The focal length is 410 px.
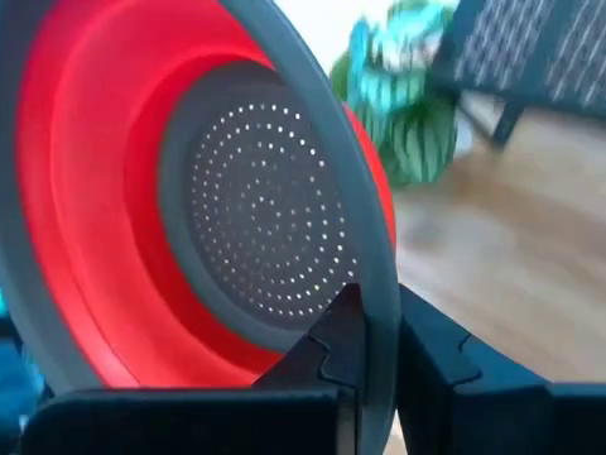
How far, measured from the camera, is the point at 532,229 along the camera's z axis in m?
0.334

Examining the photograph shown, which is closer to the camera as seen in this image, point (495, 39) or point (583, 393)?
point (583, 393)

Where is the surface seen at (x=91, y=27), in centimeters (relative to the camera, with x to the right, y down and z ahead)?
(-7.6, -7.2, 15.5)

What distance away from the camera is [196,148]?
0.592ft

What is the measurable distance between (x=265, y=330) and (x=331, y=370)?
0.388 ft

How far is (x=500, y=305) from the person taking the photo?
34.2cm

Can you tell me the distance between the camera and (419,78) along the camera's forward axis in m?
0.284

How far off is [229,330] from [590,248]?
0.946 ft

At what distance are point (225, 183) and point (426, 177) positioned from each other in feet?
0.558

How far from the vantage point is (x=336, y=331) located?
75 mm

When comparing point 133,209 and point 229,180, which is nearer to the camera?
point 229,180

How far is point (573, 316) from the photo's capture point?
1.002 feet

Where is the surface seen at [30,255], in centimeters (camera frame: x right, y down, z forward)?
(-12.2, 1.3, 19.4)

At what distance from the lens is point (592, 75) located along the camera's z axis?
0.696ft

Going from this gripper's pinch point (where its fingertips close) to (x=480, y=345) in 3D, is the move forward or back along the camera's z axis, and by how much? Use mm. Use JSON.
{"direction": "back", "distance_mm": 40}

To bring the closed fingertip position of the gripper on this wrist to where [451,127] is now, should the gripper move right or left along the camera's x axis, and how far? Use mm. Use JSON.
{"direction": "right", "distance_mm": 87}

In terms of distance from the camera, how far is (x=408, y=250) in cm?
40.8

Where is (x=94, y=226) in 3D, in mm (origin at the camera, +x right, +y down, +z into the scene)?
(-98, 0, 203)

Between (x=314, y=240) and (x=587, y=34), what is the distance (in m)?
0.204

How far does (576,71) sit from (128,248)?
10.17 inches

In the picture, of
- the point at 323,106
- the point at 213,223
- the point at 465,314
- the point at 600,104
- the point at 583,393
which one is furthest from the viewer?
the point at 465,314

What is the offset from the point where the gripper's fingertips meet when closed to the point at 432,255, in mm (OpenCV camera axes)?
(106, 9, 282)

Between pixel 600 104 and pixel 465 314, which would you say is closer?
pixel 600 104

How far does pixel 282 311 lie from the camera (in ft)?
0.554

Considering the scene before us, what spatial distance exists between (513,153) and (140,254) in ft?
1.044

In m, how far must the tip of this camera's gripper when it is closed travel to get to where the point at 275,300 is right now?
0.071

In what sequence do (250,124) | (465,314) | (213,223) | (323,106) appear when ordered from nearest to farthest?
(323,106) → (250,124) → (213,223) → (465,314)
